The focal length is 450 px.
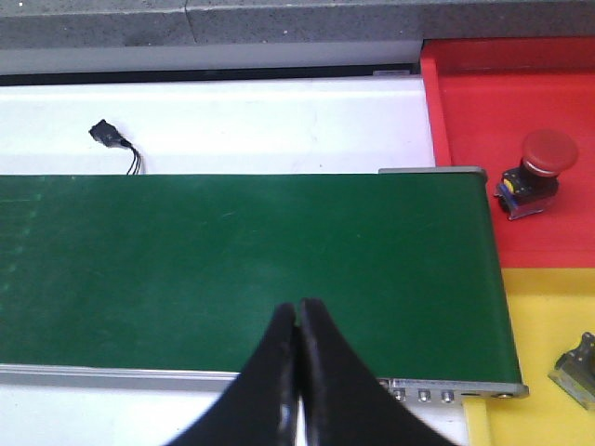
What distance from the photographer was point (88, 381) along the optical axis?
308 millimetres

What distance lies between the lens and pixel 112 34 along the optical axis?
445mm

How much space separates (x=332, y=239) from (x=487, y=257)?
102 millimetres

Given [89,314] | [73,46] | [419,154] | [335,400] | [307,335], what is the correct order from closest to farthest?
[335,400], [307,335], [89,314], [419,154], [73,46]

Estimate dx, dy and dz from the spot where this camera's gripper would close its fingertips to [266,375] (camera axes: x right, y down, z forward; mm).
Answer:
(-7, -4, -38)

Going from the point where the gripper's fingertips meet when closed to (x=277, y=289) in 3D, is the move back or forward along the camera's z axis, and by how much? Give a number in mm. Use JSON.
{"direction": "forward", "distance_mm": 183}

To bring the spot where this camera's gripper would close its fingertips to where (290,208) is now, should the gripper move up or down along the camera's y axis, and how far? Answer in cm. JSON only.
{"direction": "up", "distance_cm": 3.5}

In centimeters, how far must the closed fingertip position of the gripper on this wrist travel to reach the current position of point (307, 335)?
2.5

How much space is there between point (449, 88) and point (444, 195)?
7.22 inches

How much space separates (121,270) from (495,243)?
256 mm

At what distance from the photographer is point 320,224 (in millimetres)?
321

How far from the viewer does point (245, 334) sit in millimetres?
287

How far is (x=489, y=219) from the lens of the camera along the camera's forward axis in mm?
314

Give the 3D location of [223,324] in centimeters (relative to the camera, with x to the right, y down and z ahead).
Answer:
(-4.9, 7.1, 29.1)

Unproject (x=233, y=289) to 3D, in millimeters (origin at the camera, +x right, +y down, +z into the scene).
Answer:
(-44, 51, 303)

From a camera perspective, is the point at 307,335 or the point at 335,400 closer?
the point at 335,400

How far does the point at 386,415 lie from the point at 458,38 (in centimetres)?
42.8

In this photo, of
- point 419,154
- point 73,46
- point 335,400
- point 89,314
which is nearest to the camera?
point 335,400

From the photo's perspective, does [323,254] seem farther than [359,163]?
No

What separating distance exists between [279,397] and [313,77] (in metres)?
0.46

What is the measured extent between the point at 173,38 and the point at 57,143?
161 millimetres

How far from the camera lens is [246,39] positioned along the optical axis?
0.44 meters

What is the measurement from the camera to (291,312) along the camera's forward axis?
10.6 centimetres

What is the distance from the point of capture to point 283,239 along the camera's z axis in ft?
1.04

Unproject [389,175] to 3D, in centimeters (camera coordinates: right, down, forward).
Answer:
(6.6, -2.8, 33.5)

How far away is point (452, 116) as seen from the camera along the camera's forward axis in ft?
1.45
